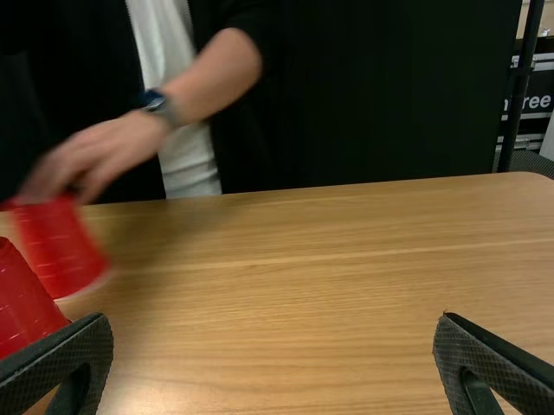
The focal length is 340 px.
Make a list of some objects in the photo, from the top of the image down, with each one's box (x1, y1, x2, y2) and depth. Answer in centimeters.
- black office chair: [284, 0, 522, 186], 78.0 cm
- wristwatch: [139, 89, 184, 130], 44.9 cm

